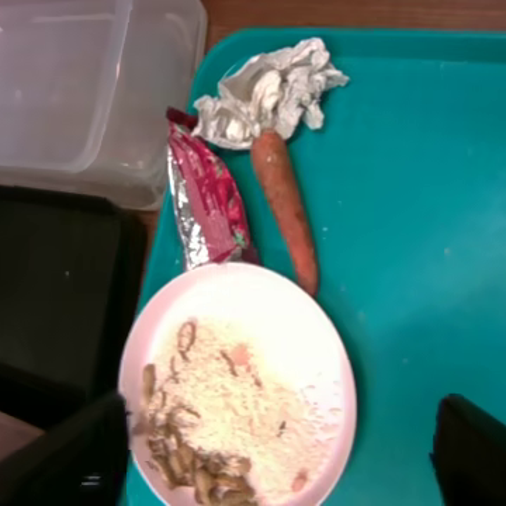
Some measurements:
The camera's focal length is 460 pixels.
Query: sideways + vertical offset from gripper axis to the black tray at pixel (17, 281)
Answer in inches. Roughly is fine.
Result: left: 10; down: 5
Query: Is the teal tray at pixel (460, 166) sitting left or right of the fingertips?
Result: right
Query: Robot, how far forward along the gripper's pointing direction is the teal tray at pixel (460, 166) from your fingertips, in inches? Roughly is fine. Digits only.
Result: 9
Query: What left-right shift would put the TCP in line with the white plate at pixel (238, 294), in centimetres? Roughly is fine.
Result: left: 3
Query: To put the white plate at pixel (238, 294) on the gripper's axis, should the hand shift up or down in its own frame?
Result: down
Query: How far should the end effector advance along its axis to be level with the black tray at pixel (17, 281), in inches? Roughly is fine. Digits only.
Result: 12
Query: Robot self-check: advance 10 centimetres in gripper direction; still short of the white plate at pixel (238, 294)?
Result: Yep.
